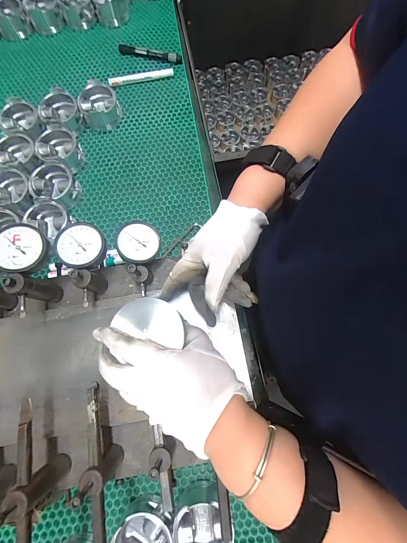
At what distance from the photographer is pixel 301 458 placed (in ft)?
0.69

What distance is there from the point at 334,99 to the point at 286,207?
117 mm

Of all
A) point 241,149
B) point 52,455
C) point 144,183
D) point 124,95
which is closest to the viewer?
point 52,455

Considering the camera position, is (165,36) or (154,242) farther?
(165,36)

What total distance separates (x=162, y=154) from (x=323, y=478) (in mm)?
564

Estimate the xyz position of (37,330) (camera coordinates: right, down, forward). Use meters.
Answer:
(-0.208, 0.074, 0.326)

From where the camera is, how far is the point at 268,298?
32.0 centimetres

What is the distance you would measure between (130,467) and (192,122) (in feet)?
2.04

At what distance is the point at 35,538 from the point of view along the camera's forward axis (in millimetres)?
377

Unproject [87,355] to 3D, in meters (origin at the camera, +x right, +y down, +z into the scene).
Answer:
(-0.142, 0.103, 0.318)

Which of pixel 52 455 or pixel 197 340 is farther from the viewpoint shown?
pixel 52 455

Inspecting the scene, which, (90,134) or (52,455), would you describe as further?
(90,134)

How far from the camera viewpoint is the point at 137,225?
12.87 inches

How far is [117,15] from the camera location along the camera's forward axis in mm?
678

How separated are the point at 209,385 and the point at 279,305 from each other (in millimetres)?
133

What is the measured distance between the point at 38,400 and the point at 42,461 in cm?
6.4

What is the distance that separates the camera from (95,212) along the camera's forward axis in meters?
0.52

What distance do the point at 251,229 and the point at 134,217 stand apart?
0.32 meters

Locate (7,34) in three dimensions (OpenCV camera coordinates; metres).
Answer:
(-0.497, -0.599, 0.656)

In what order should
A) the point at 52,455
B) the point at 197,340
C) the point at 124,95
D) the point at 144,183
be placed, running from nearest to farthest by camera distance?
the point at 197,340
the point at 52,455
the point at 144,183
the point at 124,95

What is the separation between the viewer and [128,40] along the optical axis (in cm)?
66.7

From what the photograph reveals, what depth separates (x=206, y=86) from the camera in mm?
1321

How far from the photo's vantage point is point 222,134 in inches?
46.05
